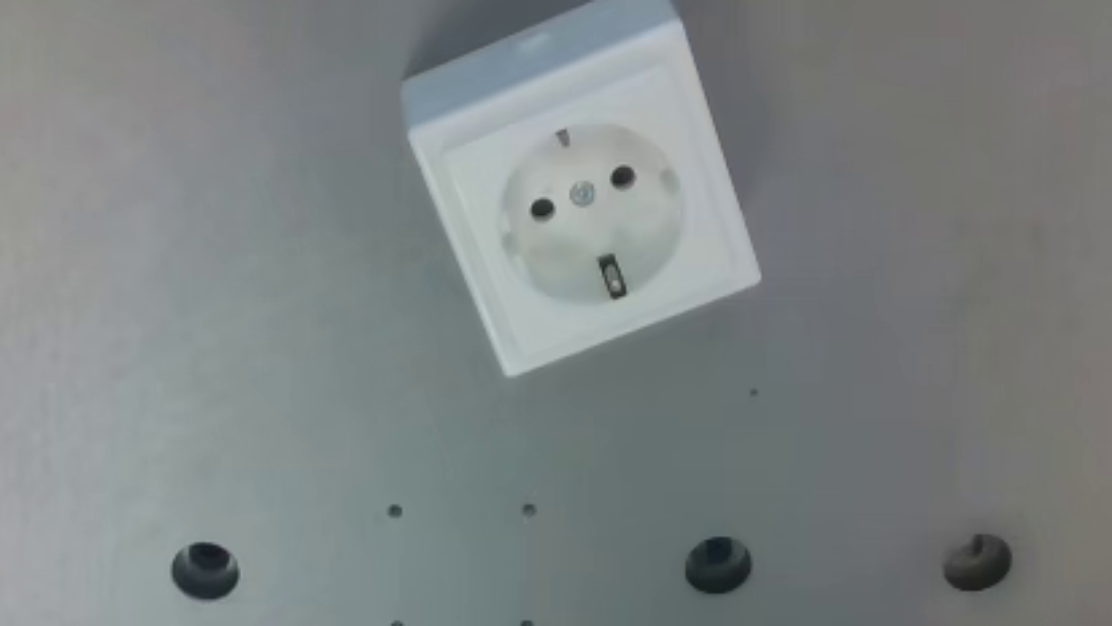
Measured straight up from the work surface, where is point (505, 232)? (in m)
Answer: 0.048 m
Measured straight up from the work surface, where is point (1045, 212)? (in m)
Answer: 0.000 m
